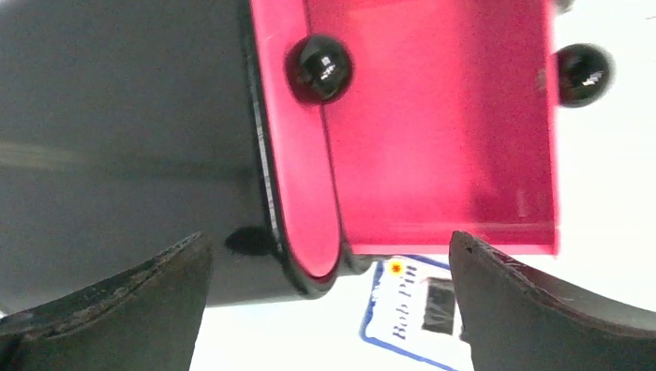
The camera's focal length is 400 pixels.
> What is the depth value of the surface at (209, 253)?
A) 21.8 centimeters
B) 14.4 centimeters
B
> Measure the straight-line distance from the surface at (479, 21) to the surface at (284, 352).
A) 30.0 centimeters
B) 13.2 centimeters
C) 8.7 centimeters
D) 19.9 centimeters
A
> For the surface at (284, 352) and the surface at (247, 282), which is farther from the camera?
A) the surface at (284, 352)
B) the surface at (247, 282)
A
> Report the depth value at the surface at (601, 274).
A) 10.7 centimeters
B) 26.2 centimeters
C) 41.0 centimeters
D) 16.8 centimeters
B
